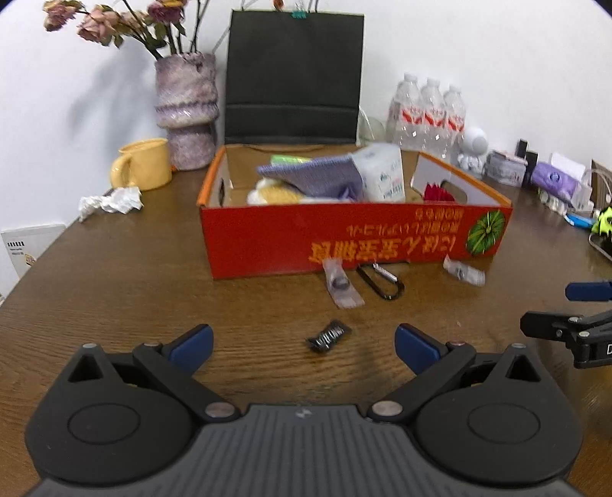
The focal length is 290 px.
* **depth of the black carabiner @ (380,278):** 26cm
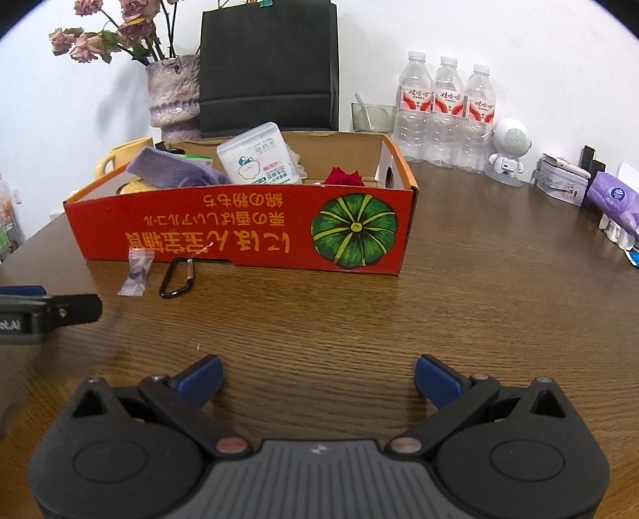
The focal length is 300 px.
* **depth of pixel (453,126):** 45cm
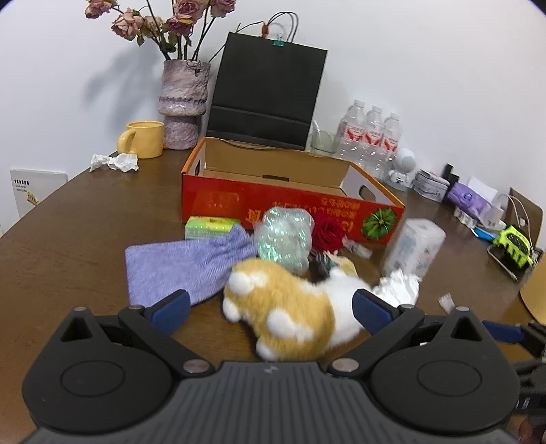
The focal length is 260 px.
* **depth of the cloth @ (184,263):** 23cm
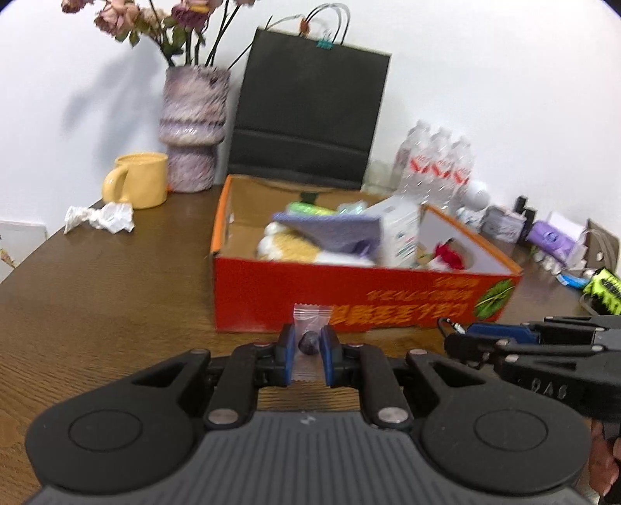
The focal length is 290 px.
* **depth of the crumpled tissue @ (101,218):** 32cm
